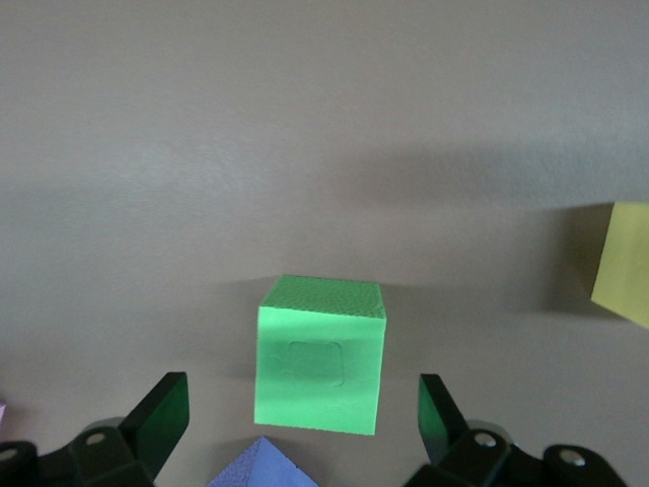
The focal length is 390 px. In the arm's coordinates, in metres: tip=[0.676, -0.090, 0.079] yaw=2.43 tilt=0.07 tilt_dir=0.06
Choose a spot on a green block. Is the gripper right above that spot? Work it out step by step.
Green block: pixel (320, 330)
Spot straight below the gripper: (308, 369)
Error right in the picture ~ 0.006 m
Error up in the picture ~ 0.020 m
Picture right, in the arm's axes = (cos(yaw), sin(yaw)) = (cos(2.43), sin(2.43)) = (-0.757, 0.653)
Picture up, in the arm's axes = (-sin(yaw), cos(yaw)) = (-0.653, -0.757)
Move = error right * picture right + error up * picture up = 0.006 * (-0.757, 0.653) + 0.020 * (-0.653, -0.757) = (-0.018, -0.011) m
Target = tip + move = (0.676, -0.090) + (-0.018, -0.011) = (0.658, -0.101) m
Distance to move = sqrt((-0.018)**2 + (-0.011)**2) = 0.021 m
Lined up (within 0.02 m)? 0.021 >= 0.02, so no
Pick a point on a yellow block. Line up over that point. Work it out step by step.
Yellow block: pixel (621, 289)
Spot straight below the gripper: (308, 369)
Error right in the picture ~ 0.167 m
Error up in the picture ~ 0.029 m
Picture right, in the arm's axes = (cos(yaw), sin(yaw)) = (cos(2.43), sin(2.43)) = (-0.757, 0.653)
Picture up, in the arm's axes = (-sin(yaw), cos(yaw)) = (-0.653, -0.757)
Move = error right * picture right + error up * picture up = 0.167 * (-0.757, 0.653) + 0.029 * (-0.653, -0.757) = (-0.145, 0.087) m
Target = tip + move = (0.676, -0.090) + (-0.145, 0.087) = (0.531, -0.003) m
Distance to move = sqrt((-0.145)**2 + 0.087**2) = 0.169 m
Lined up before the move (within 0.02 m)? 0.169 >= 0.02, so no
